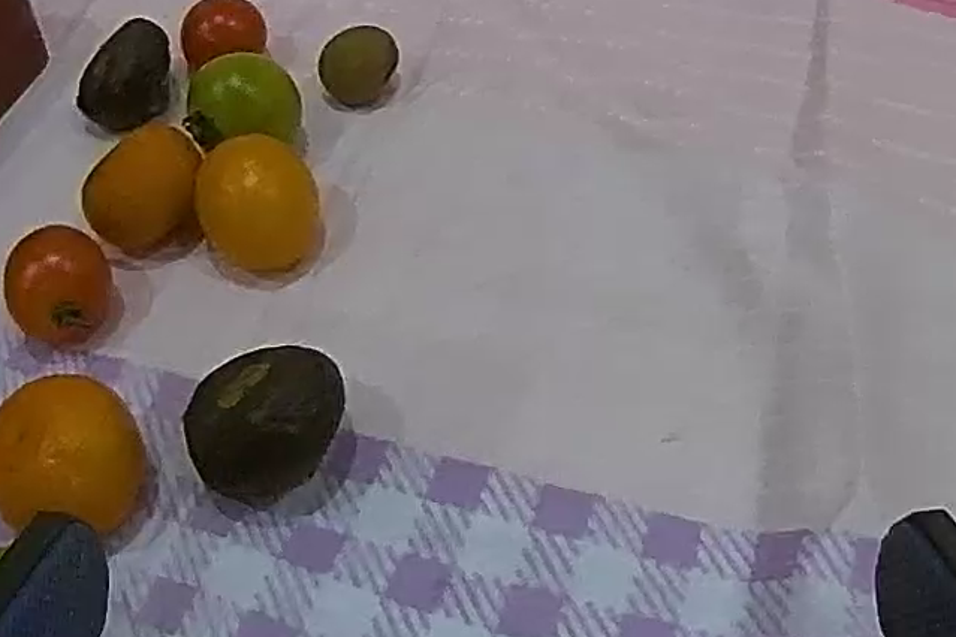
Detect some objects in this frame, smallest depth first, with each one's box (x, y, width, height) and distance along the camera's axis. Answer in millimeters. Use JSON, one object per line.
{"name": "green fruit", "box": [184, 345, 162, 160], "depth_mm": 190}
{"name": "orange fruit", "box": [3, 226, 109, 121], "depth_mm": 221}
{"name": "orange fruit", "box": [194, 135, 126, 137], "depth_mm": 236}
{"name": "orange fruit", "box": [81, 120, 121, 134], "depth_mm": 240}
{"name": "green fruit", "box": [186, 52, 116, 98], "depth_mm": 259}
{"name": "green fruit", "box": [76, 18, 96, 115], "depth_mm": 279}
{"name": "green fruit", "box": [317, 25, 81, 83], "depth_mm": 287}

